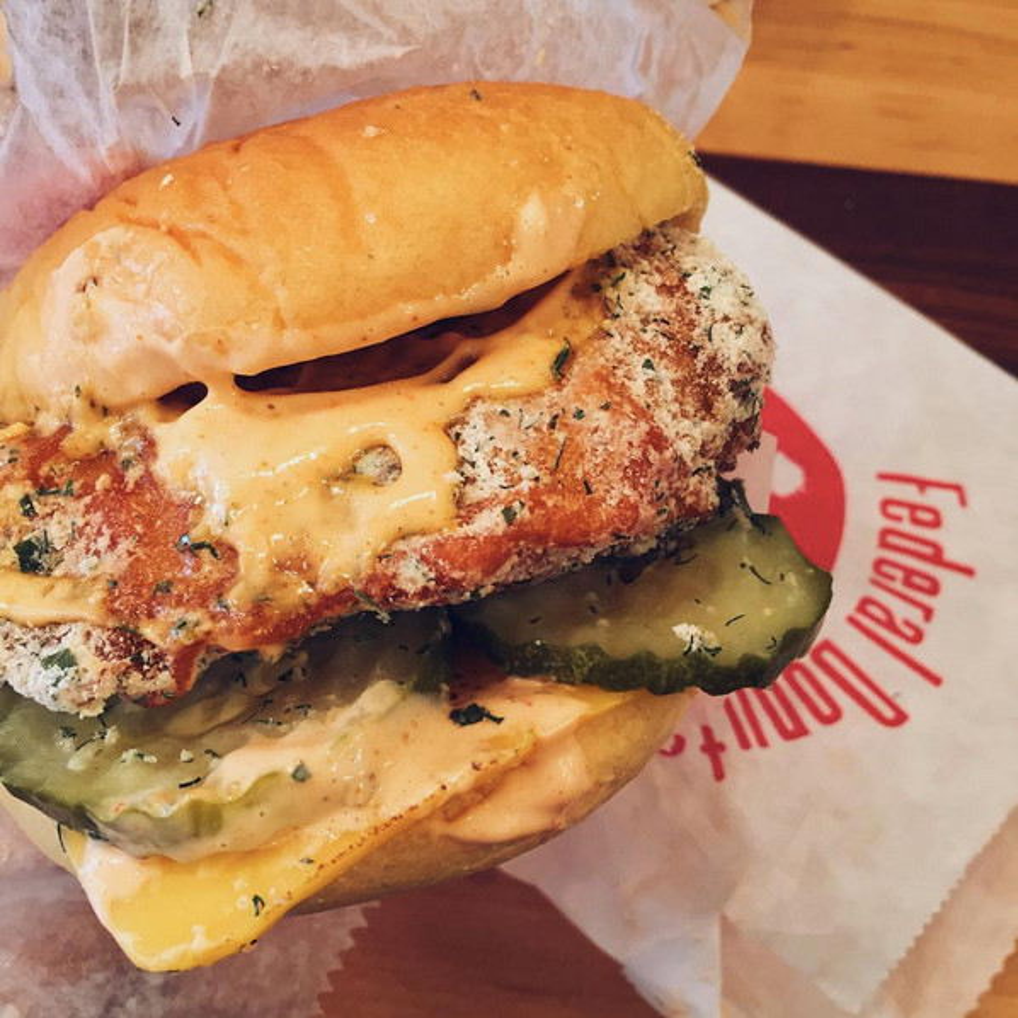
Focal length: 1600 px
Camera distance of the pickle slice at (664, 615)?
0.224 metres.
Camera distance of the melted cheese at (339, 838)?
0.207 metres.
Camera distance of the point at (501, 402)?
0.205 metres.
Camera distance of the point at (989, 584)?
0.299 metres.
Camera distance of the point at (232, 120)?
0.227 metres.
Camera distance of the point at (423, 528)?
0.198 metres.
